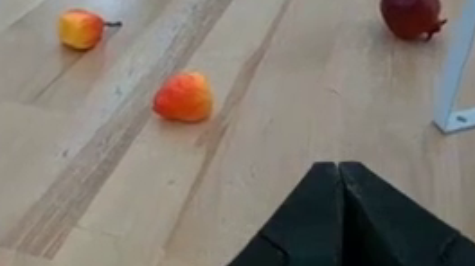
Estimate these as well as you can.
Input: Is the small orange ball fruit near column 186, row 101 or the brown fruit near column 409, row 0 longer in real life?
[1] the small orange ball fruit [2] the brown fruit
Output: [2] the brown fruit
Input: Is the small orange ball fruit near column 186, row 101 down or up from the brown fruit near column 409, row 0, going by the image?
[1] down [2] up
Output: [1] down
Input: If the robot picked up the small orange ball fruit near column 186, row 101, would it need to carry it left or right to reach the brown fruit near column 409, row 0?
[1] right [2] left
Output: [1] right
